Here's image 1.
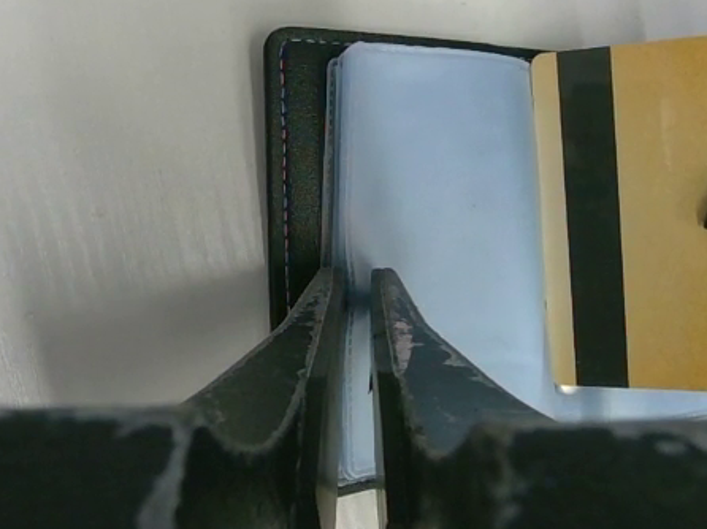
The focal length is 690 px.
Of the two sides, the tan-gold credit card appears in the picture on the right.
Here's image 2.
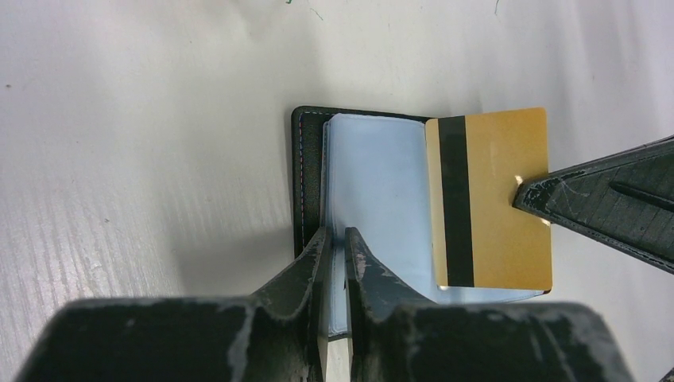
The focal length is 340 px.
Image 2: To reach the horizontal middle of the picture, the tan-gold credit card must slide left.
